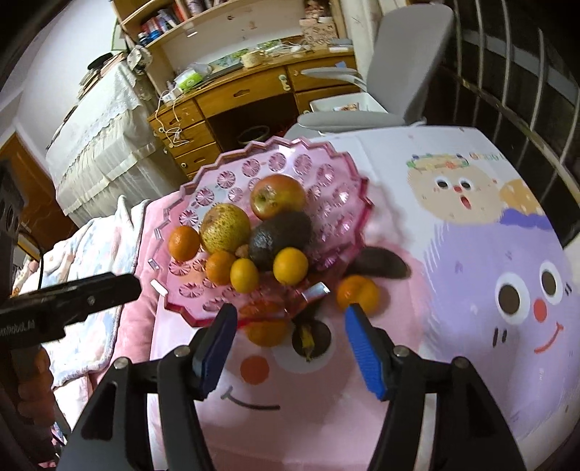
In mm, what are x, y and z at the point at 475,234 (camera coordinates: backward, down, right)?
(-216, -20, 243)

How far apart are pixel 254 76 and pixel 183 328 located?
1079 mm

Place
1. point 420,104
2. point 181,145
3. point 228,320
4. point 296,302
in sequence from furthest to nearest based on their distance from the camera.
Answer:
1. point 181,145
2. point 420,104
3. point 296,302
4. point 228,320

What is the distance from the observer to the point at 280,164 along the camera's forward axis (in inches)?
12.34

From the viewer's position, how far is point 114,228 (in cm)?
67.0

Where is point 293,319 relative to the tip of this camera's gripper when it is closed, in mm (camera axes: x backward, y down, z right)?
(-94, 36, 1)

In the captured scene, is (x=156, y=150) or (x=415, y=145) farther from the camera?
(x=156, y=150)

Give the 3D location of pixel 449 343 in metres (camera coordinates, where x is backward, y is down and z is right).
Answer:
(-0.169, 0.096, 0.162)

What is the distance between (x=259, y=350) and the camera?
0.222 metres

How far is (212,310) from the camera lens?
0.204 metres

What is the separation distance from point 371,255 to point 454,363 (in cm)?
16.0

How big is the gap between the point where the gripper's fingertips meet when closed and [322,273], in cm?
6.8

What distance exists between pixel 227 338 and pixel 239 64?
1477 millimetres

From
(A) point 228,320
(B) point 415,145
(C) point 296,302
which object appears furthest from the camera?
(B) point 415,145

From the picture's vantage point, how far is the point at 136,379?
0.203 feet

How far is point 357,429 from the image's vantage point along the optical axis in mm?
153

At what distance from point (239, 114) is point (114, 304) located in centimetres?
159.8

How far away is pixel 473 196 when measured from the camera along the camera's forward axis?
245mm

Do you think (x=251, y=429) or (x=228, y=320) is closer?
(x=228, y=320)

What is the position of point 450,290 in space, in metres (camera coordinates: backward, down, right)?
(-0.197, 0.045, 0.177)

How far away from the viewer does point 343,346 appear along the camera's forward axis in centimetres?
20.3

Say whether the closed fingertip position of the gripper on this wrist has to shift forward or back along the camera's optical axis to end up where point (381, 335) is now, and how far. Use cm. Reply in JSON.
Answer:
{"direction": "back", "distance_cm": 3.7}

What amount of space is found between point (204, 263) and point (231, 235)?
0.061 m

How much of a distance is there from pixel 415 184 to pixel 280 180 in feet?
0.658

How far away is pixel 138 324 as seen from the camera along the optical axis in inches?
17.50

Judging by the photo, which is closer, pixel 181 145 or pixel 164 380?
pixel 164 380

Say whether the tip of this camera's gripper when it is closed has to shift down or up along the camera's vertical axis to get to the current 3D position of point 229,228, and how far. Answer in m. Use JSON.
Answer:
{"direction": "up", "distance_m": 0.061}
